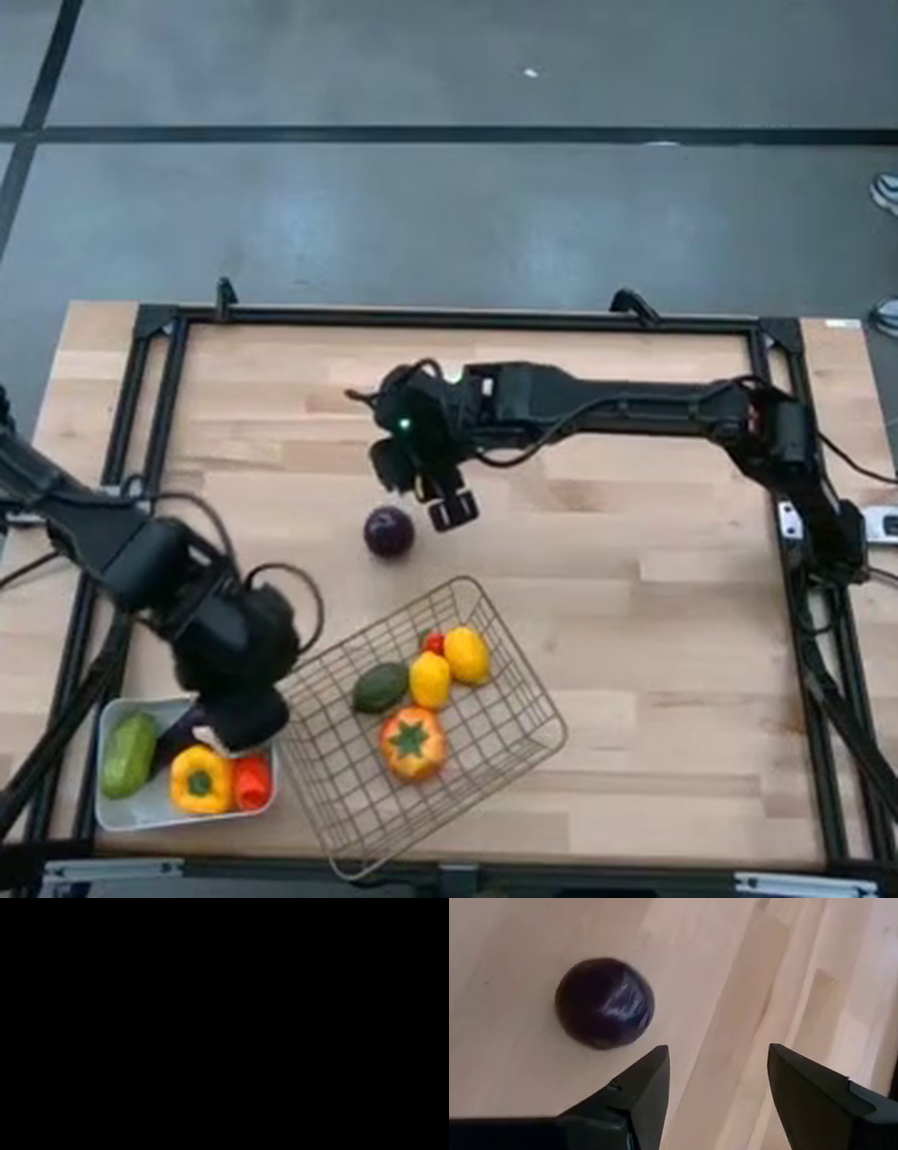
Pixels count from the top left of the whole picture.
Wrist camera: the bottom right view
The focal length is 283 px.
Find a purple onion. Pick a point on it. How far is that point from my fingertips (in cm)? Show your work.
Where the fingertips would meet: at (715, 1061), depth ≈ 10.9 cm
Purple onion: at (603, 1003), depth ≈ 18.3 cm
Forward = object depth − fingertip depth = 18.3 − 10.9 = 7.4 cm
Right of the fingertips ≈ -6.5 cm
Down from the fingertips ≈ -2.6 cm
Distance = √(forward² + right² + down²) = √(7.4² + (-6.5)² + (-2.6)²) = 10.2 cm
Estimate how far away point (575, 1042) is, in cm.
22.2
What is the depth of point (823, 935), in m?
0.32
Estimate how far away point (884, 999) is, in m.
0.34
